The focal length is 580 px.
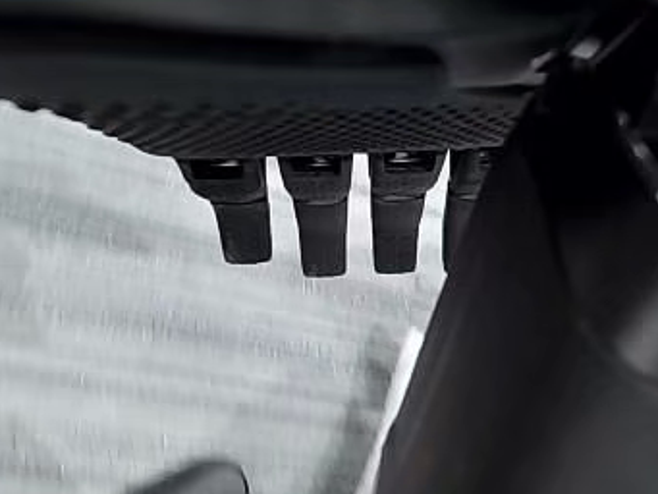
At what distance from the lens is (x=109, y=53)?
0.215ft

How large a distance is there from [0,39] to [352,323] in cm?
61.2

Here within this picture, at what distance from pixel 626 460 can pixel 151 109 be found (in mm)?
70

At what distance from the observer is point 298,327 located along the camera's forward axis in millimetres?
664

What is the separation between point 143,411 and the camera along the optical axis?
0.625 m

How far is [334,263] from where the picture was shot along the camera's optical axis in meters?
0.207

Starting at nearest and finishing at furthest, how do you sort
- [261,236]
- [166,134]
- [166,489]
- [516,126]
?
[516,126], [166,134], [261,236], [166,489]

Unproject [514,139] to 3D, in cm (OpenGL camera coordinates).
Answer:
(2.0, 1.2, -6.1)

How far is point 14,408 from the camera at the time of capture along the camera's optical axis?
600 millimetres

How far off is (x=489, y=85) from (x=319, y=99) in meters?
0.020

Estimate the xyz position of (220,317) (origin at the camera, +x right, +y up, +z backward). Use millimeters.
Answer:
(-118, -77, -660)

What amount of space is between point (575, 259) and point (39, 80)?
2.50 inches

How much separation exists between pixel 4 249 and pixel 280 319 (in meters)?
0.291

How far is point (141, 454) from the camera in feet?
2.008

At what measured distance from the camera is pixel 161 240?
66.2 cm

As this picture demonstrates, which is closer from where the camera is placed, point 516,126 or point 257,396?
point 516,126

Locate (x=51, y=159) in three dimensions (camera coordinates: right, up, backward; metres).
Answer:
(-0.295, 0.095, -0.638)

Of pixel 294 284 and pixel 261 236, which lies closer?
pixel 261 236

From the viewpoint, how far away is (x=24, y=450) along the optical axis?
59.2 centimetres

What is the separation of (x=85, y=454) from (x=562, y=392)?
0.629 meters

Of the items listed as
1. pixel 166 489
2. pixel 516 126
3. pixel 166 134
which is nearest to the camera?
pixel 516 126

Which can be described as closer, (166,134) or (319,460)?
(166,134)

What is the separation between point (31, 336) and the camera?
618 millimetres
